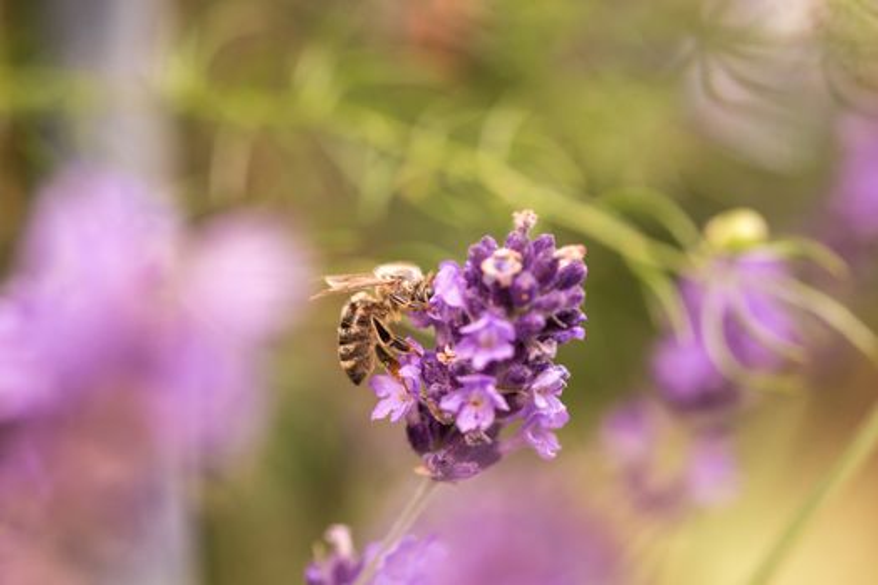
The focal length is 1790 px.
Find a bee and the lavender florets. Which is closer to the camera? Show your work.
Bee: pixel (377, 315), depth ≈ 18.2 cm
Lavender florets: pixel (492, 355), depth ≈ 15.0 cm
Depths: 15.0 < 18.2
Closer: lavender florets
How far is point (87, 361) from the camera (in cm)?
21.1
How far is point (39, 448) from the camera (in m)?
0.20
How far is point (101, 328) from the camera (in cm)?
22.0
